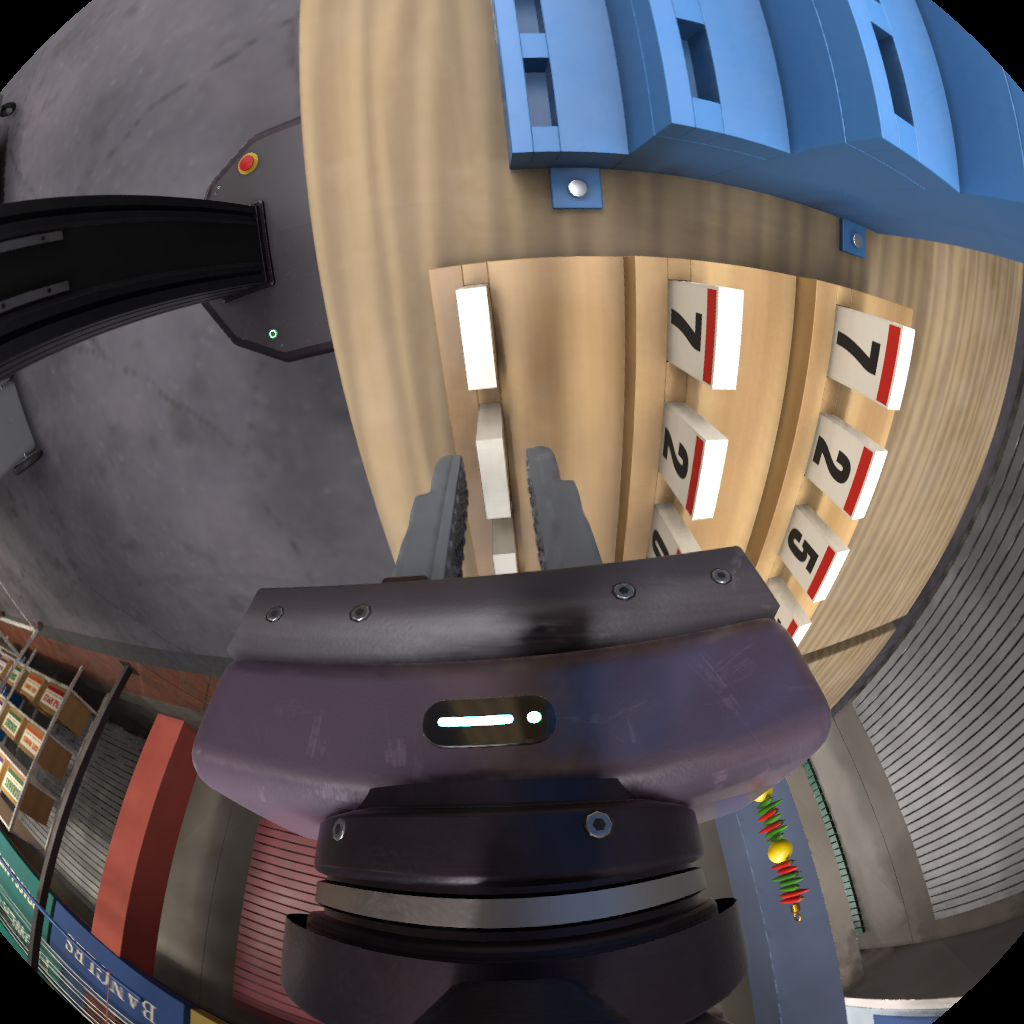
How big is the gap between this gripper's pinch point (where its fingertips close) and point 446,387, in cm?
5.0

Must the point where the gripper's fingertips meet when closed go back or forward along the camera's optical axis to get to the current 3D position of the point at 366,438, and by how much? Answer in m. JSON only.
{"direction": "forward", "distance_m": 0.049}

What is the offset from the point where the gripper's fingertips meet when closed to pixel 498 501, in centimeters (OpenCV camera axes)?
(0.1, 1.2, 0.0)

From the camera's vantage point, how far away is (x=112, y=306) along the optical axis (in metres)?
0.239

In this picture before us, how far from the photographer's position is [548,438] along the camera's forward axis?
0.635 feet

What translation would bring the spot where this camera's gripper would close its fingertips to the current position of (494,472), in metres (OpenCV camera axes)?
(0.000, 0.001, -0.007)

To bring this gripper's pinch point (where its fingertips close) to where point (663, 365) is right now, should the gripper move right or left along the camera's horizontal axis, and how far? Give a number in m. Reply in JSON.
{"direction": "right", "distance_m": 0.073}

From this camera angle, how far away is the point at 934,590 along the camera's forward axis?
1.733 metres

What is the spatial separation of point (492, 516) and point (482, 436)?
3.5cm

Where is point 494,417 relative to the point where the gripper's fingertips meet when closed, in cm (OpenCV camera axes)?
(-0.1, -2.4, 0.4)

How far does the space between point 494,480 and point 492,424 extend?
0.077 ft

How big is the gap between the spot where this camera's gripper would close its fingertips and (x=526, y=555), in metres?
0.085

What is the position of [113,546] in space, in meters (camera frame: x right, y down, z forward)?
(-1.918, 0.166, 1.231)

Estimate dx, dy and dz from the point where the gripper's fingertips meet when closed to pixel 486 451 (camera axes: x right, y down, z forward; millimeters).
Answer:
(-3, -7, -12)

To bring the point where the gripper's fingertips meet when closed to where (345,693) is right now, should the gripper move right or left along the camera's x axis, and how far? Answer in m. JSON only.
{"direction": "left", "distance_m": 0.020}

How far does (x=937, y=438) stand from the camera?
216 mm

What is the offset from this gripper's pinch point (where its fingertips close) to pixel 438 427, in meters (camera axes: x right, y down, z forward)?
(-0.034, -0.030, 0.048)

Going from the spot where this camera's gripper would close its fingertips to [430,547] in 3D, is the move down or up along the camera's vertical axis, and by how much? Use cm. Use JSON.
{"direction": "down", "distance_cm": 2.6}

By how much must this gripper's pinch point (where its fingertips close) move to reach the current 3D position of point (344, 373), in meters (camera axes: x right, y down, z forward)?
(-0.082, -0.057, 0.027)
